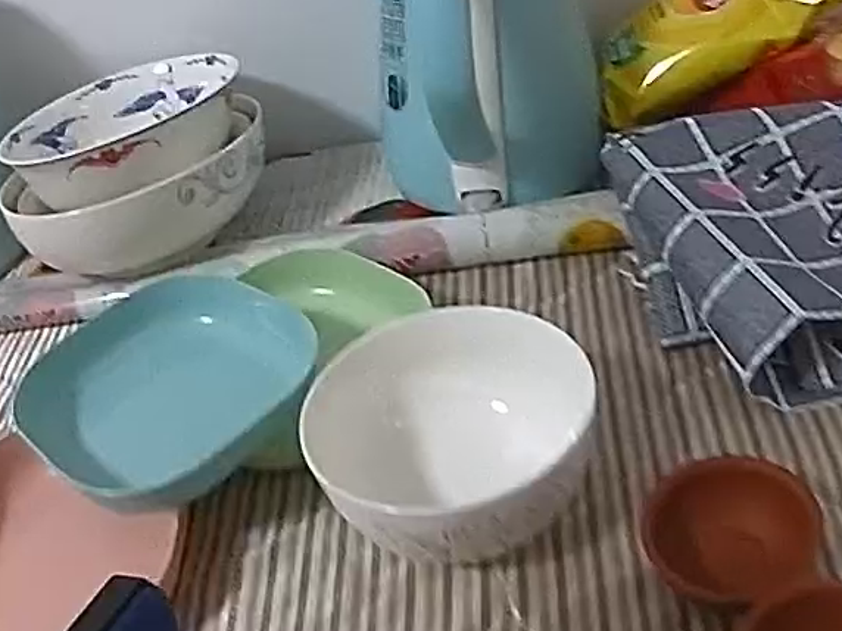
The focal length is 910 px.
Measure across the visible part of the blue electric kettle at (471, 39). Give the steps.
Physical size ≈ 12.6 cm
Opposite edges: (379, 50), (584, 27)
Apparent size = √((584 − 379)² + (50 − 27)²) = 206 px
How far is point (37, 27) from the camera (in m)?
0.60
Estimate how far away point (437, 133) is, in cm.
49.0
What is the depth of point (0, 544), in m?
0.39
